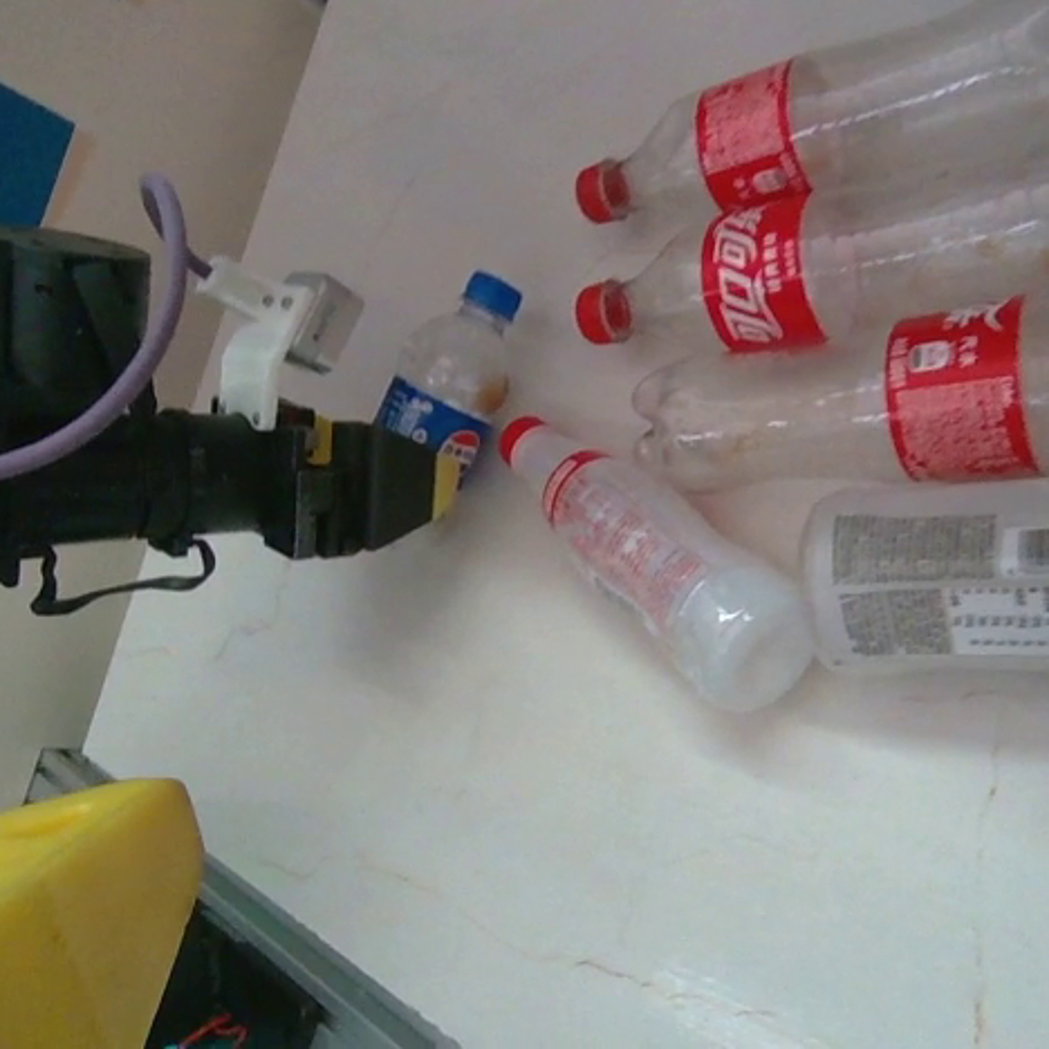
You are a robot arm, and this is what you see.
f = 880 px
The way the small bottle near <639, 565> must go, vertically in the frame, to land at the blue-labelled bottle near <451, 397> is up.
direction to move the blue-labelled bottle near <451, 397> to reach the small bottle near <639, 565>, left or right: right
